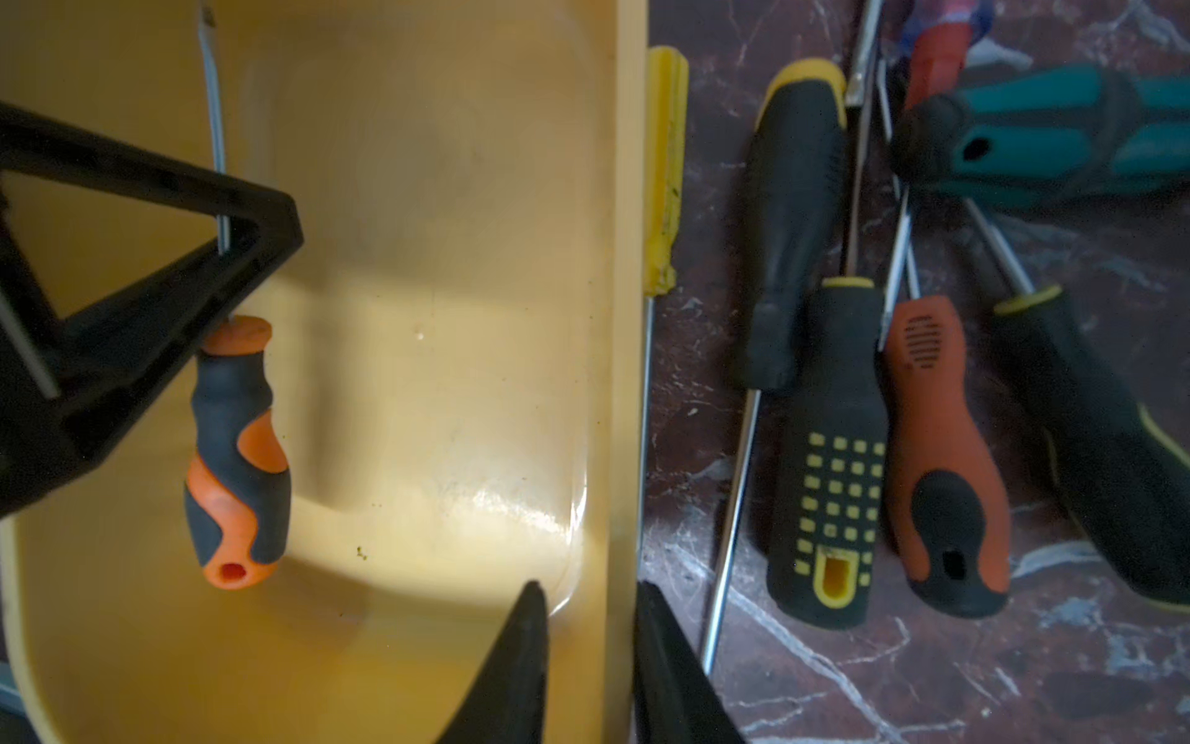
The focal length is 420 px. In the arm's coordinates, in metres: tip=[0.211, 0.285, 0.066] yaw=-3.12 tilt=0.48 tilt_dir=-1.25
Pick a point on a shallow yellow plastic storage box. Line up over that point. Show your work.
Shallow yellow plastic storage box: at (444, 125)
Where the gripper would land: (610, 519)
Offset right in the image ~ -0.058 m
Offset up in the image ~ 0.128 m
Image right, in the arm's axes = (cos(yaw), sin(yaw)) = (cos(-3.12), sin(-3.12)) = (-1.000, -0.022)
Image up, in the arm's axes = (-sin(yaw), cos(yaw)) = (0.022, -1.000)
Move = offset right * image right + offset up * image up = -0.058 * (-1.000, -0.022) + 0.128 * (0.022, -1.000) = (0.061, -0.127) m
Goal = tip + move = (0.211, 0.285) + (0.061, -0.127) = (0.272, 0.158) m
Length of the move = sqrt(0.061**2 + (-0.127)**2) = 0.141 m
Lined up already (within 0.02 m)? 0.141 >= 0.02, so no
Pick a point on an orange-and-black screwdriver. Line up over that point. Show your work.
Orange-and-black screwdriver: at (237, 478)
Where the gripper would land: (610, 519)
Offset right in the image ~ -0.106 m
Offset up in the image ~ 0.019 m
Image right, in the arm's axes = (cos(yaw), sin(yaw)) = (cos(-3.12), sin(-3.12)) = (-1.000, -0.022)
Image up, in the arm's axes = (-sin(yaw), cos(yaw)) = (0.022, -1.000)
Move = offset right * image right + offset up * image up = -0.106 * (-1.000, -0.022) + 0.019 * (0.022, -1.000) = (0.106, -0.017) m
Goal = tip + move = (0.211, 0.285) + (0.106, -0.017) = (0.317, 0.268) m
Length of the move = sqrt(0.106**2 + (-0.017)**2) = 0.107 m
Lined up already (within 0.02 m)? 0.107 >= 0.02, so no
